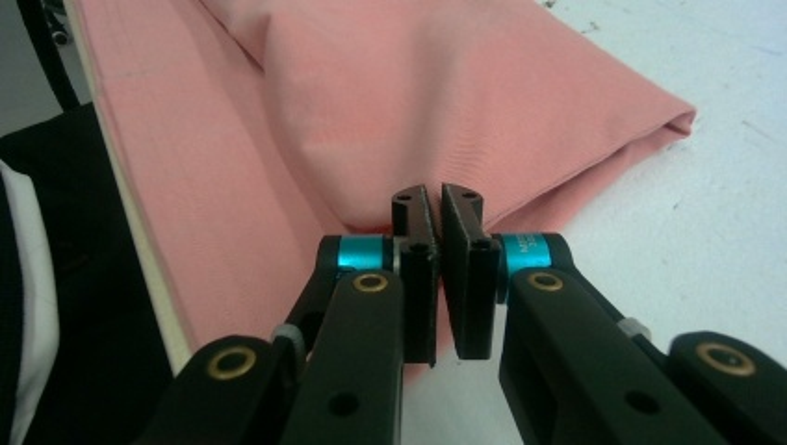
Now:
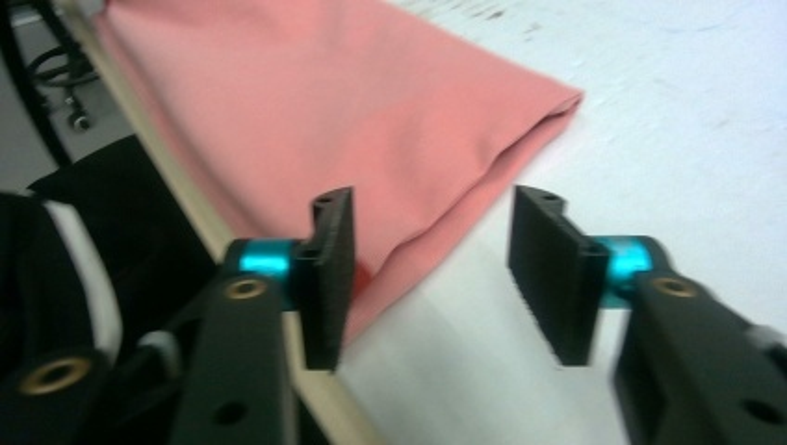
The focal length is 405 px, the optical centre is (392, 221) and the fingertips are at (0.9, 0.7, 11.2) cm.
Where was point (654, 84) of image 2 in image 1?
[742, 127]
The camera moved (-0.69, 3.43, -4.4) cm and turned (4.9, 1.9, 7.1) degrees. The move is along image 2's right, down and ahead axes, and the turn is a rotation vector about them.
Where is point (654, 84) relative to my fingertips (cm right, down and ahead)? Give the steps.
In image 1: (742, 127)
Lens distortion: small
With the camera's turn undone = (742, 127) rotated by (-4.9, -1.9, -7.1) degrees = (701, 125)
Disparity in x = 701 − 654 = 47 px
Pixels from centre = 701 − 392 = 309 px
Depth = (focal length × move right − pixels from centre × move ahead) / disparity = (405 × (-0.69) − 309 × (-4.4)) / 47 = (-279.45 − (-1359.6)) / 47 = 1080.15 / 47 = 23.0 cm
Right of the camera ≈ 15.0 cm
Down from the camera ≈ -7.9 cm
Offset = (right, down, depth) − fingertips = (15.0, -7.9, 23.0) − (0.9, 0.7, 11.2) = (14.1, -8.6, 11.8) cm
Between the fingers? no
